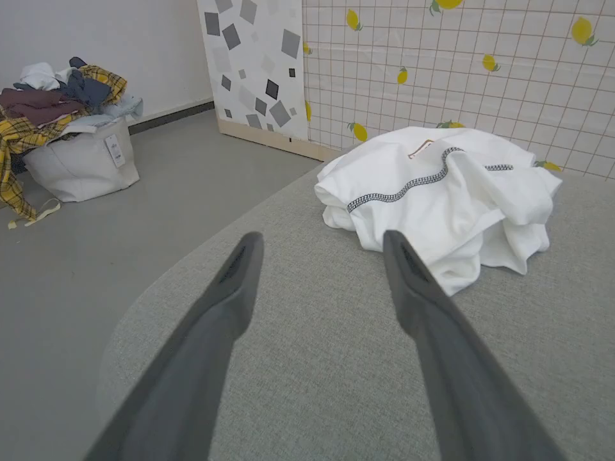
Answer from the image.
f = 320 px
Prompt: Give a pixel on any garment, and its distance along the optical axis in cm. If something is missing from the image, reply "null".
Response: (446, 191), 27 cm

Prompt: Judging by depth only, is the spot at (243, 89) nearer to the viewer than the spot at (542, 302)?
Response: No

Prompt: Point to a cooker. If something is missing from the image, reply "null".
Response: null

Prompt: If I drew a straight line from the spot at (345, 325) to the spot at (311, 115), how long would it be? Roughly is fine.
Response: 110 cm

